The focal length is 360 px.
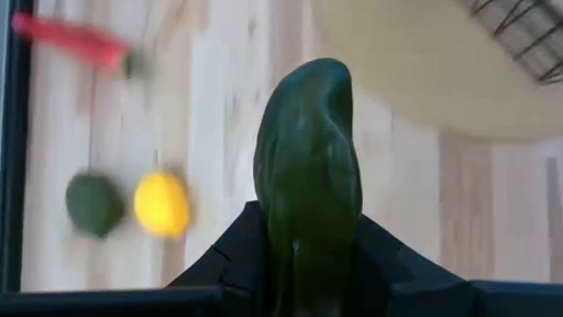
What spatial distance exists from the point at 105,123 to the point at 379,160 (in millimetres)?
323

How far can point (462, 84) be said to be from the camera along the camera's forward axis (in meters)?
0.35

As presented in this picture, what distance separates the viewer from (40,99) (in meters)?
0.44

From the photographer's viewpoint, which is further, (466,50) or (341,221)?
(466,50)

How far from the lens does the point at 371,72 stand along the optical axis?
0.37m

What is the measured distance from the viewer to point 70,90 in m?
0.43

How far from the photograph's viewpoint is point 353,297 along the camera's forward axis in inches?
3.24

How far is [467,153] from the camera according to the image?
34.8 centimetres

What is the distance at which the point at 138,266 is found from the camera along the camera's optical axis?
0.40m

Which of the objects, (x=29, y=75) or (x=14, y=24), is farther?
(x=29, y=75)

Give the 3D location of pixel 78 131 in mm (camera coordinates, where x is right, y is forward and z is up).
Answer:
(-254, 428, 34)

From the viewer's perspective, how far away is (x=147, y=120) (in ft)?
1.35

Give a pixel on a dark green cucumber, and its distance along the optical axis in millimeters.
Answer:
[307, 176], 79 millimeters

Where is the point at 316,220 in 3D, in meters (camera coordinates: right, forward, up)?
(0.008, 0.080, -0.014)

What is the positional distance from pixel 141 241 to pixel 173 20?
0.862 ft

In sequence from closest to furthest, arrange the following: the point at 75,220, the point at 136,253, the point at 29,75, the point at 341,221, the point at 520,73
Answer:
the point at 341,221 → the point at 520,73 → the point at 75,220 → the point at 136,253 → the point at 29,75

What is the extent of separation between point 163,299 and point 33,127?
20.23 inches

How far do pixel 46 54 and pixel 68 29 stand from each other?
0.284 ft
